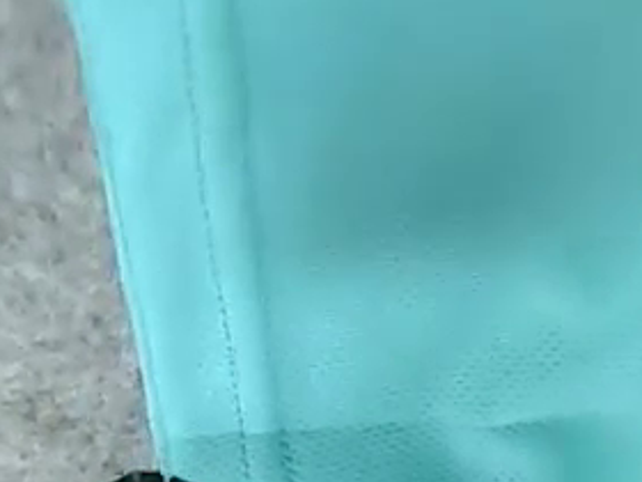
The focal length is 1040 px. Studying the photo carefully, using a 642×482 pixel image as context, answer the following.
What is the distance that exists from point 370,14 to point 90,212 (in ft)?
0.17

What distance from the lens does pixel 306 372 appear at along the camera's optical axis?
168 mm

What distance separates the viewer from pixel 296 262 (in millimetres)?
161

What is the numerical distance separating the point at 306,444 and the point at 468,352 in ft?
0.10

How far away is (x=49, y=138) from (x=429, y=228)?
5.8 cm

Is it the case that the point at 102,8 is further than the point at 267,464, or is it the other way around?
the point at 267,464

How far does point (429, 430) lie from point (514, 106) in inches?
2.13

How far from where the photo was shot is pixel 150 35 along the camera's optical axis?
5.79 inches

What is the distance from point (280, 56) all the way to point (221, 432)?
63mm

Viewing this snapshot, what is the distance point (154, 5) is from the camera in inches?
5.72

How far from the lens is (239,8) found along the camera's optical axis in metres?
0.15

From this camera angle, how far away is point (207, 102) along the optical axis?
0.500 feet

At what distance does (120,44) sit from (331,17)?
3.0 centimetres

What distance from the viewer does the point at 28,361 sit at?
0.17 m

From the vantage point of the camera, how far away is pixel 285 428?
0.564 feet

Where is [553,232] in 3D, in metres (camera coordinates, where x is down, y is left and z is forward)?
(-0.001, -0.035, 0.164)

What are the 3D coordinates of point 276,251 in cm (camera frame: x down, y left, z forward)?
(0.2, 0.7, 16.1)

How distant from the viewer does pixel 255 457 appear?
17.4 centimetres

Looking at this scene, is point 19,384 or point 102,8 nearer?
point 102,8

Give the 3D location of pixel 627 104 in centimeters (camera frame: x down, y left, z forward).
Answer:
(-1.9, -4.4, 16.1)
